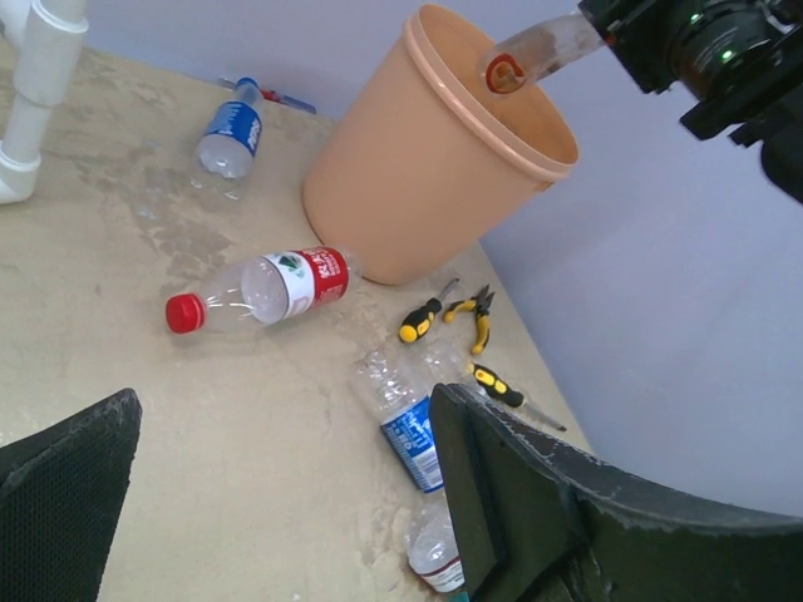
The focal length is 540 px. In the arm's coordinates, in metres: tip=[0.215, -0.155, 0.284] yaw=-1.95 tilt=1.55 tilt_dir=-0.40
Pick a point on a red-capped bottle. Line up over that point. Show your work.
Red-capped bottle: at (269, 287)
Where the gripper would land: (66, 594)
Gap right in the image ≈ 0.095 m
Gap up in the image ≈ 0.258 m
Image right, in the arm's axes = (cos(yaw), sin(yaw)) = (cos(-1.95), sin(-1.95)) = (-0.370, -0.929)
Image up, in the arm's axes = (-sin(yaw), cos(yaw)) = (0.929, -0.370)
Move = gap right × image right + gap up × image up = 0.095 × (-0.370, -0.929) + 0.258 × (0.929, -0.370) = (0.205, -0.184) m
Goal = tip + move = (0.215, -0.155) + (0.205, -0.184) = (0.420, -0.339) m
Distance to move = √(0.205² + (-0.184)²) = 0.275 m
Lined up before the move (within 0.02 m)? 0.275 ≥ 0.02, so no
